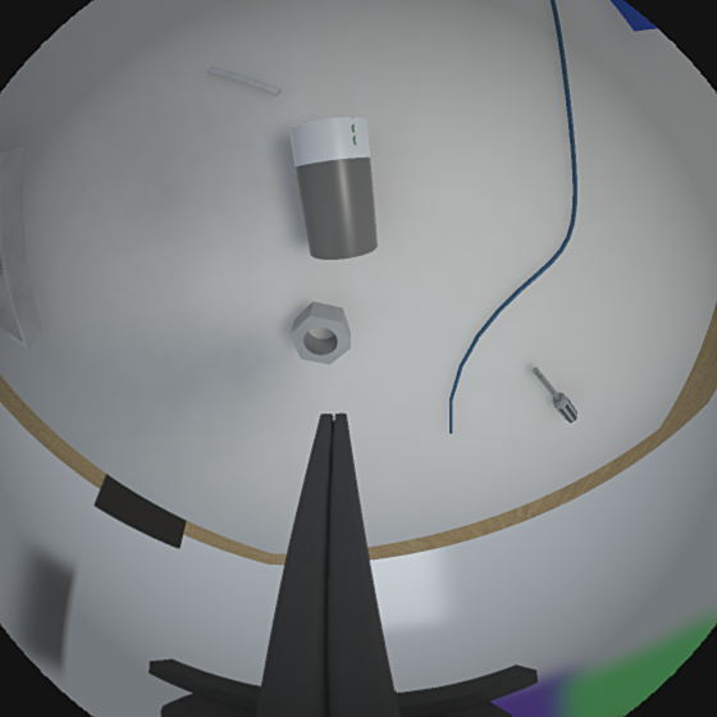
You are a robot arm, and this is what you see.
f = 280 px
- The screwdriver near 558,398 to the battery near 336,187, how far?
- About 10.2 inches.
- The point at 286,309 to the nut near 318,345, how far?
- About 1.2 inches.
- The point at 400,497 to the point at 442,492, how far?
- About 2.4 inches.
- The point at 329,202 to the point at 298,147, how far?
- About 1.1 inches.
